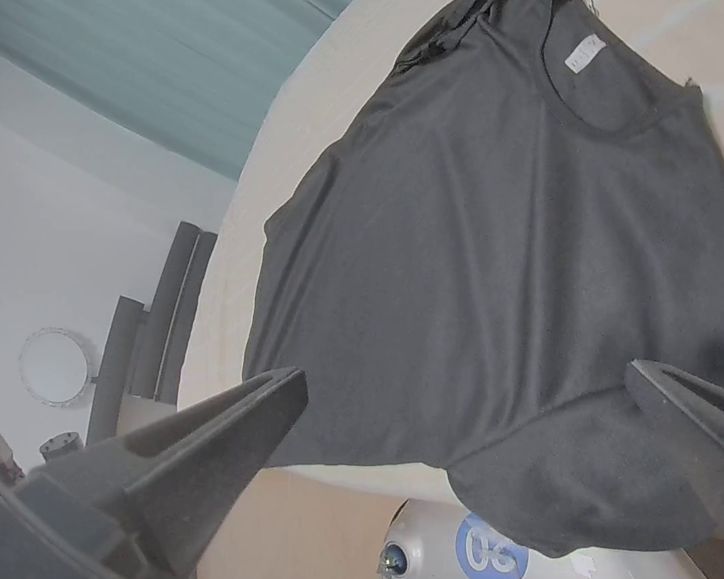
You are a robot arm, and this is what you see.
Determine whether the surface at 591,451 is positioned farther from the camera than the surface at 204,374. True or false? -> false
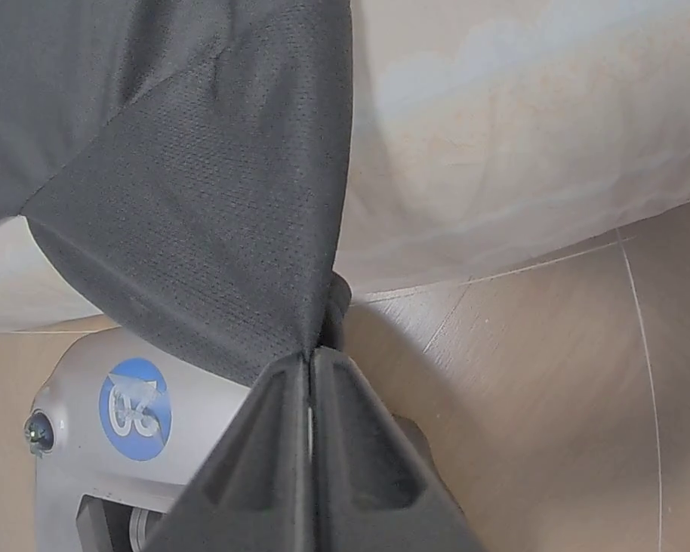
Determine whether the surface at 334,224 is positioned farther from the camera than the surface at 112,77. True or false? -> false
